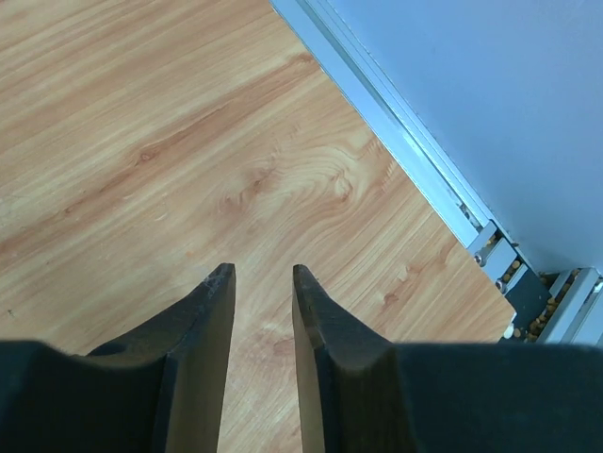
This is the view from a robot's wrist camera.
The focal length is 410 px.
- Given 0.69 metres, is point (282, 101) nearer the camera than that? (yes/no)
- yes
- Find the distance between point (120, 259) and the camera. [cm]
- Maybe 22.4 centimetres.
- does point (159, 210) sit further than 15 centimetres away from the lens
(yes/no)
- yes
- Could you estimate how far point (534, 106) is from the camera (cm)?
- It's roughly 31.6 centimetres from the lens.
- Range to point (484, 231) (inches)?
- It's roughly 14.0 inches from the lens.
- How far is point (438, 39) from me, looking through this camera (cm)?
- Roughly 33.2 centimetres from the viewpoint.
